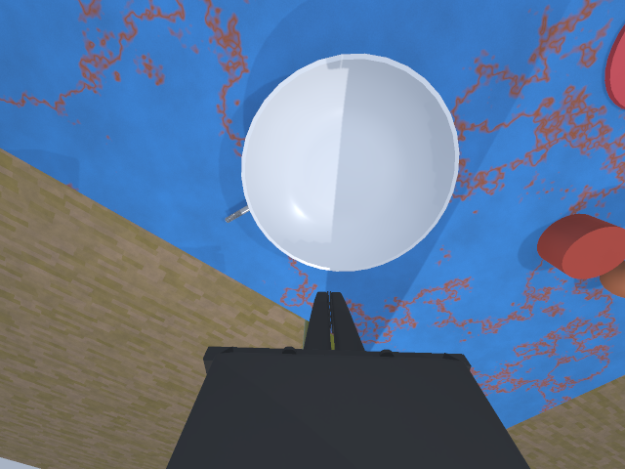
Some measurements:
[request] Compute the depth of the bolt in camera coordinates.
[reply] Estimated at 9.7 in.
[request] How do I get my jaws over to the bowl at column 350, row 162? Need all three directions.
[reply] 0.9 in to the right, 2.1 in up and 4.8 in forward from the fingertips.
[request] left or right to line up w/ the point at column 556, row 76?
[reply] From what I can see, right.
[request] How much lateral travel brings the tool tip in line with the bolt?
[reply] Just about 3.4 in to the left.
